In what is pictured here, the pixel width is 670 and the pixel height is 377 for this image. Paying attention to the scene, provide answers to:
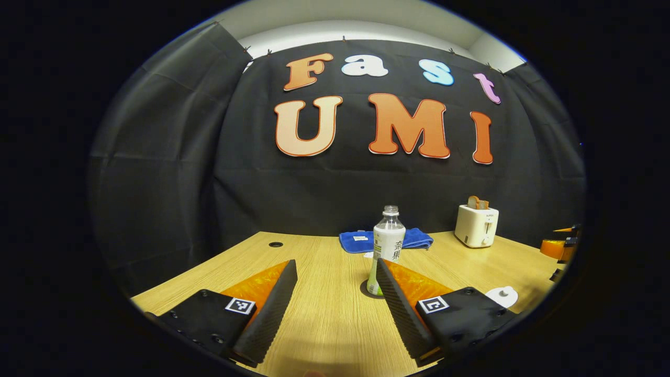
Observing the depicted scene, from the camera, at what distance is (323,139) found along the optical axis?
2.209ft

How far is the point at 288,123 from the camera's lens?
690 millimetres

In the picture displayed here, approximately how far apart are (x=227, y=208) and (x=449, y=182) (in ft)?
3.541

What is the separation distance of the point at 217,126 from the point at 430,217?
1.160 metres

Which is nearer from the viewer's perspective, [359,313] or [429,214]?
[359,313]

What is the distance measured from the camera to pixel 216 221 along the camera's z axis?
676 millimetres

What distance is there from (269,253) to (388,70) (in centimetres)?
106.9

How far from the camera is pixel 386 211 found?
0.967 feet

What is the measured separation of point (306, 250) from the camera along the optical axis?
571mm

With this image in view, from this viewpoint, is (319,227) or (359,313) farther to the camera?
(319,227)

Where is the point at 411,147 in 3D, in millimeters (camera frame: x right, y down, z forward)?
(313, -215, 632)

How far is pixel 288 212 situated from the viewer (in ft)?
2.401

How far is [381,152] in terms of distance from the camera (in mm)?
651

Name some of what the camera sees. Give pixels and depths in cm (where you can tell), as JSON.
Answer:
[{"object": "folded blue towel", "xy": [360, 241], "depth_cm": 60.0}, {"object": "white toaster", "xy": [476, 225], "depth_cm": 45.2}, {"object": "wooden table", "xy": [324, 324]}, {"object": "dark round coaster", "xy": [364, 288], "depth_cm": 32.9}]

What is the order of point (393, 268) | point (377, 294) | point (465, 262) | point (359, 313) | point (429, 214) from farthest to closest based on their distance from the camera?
point (429, 214), point (465, 262), point (377, 294), point (359, 313), point (393, 268)

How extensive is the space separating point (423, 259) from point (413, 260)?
0.123 feet

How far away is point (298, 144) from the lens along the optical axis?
27.24 inches

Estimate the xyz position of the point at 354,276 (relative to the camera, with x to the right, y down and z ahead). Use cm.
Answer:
(4.7, 25.2, 38.8)
